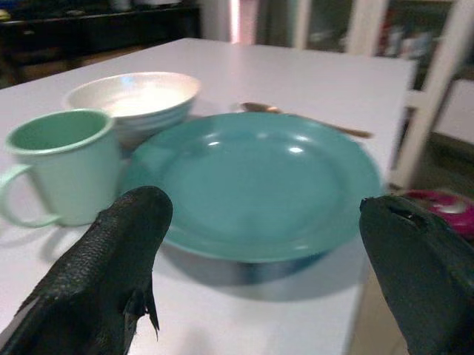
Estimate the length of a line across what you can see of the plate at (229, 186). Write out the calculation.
True size ≈ 22.6 cm
Opposite edges: (122, 183), (380, 192)
Size in the image = sqrt((380 - 122)^2 + (192 - 183)^2) = 258 px
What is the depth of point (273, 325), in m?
0.189
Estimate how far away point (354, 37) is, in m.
1.167
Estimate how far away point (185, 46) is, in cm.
87.7
